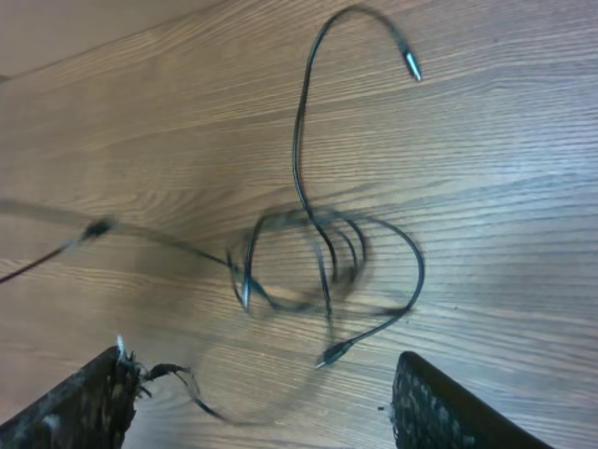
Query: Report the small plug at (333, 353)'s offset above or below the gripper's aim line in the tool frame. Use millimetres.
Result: You'd move 245 mm down.
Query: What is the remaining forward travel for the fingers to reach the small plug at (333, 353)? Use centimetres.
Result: Still 27.4 cm.
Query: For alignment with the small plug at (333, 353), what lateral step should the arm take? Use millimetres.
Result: Looks like 67 mm to the right.
